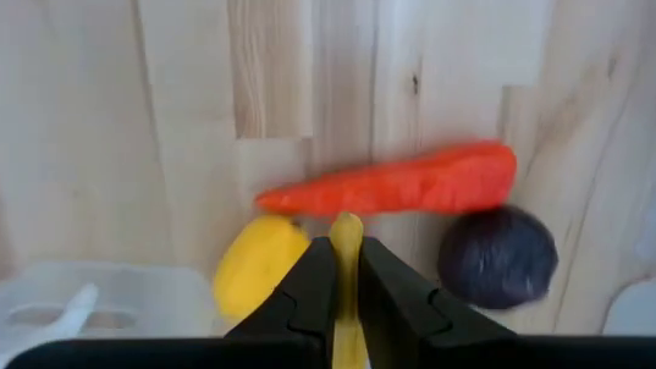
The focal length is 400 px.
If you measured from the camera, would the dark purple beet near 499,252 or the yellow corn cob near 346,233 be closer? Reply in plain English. Should be the yellow corn cob.
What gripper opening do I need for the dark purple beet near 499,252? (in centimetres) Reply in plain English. Probably around 6.4 centimetres.
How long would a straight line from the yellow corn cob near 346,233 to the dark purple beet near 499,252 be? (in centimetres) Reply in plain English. ~14.5 centimetres
